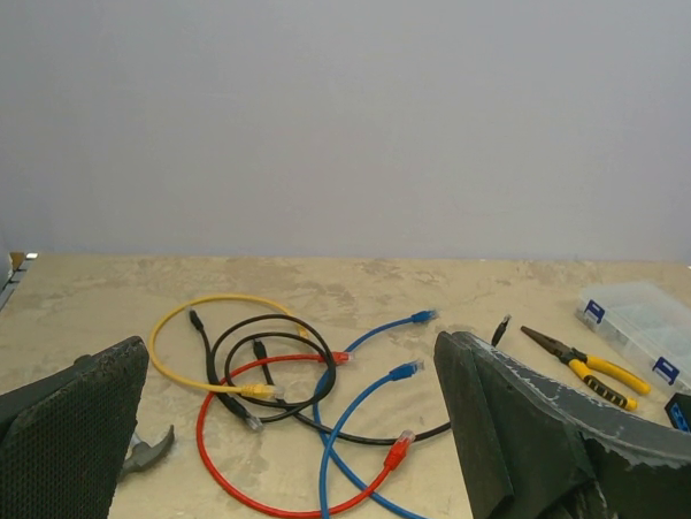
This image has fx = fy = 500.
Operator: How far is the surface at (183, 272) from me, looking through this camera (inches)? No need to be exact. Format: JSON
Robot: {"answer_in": 28}
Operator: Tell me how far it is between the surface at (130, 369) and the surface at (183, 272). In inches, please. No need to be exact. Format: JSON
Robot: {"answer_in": 24}
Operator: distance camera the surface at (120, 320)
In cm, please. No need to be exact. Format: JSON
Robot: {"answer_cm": 59}
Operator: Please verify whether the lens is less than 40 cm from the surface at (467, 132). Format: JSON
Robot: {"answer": false}
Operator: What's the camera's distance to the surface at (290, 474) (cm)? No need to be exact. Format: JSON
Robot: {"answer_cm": 45}
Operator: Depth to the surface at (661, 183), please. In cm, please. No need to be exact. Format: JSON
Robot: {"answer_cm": 83}
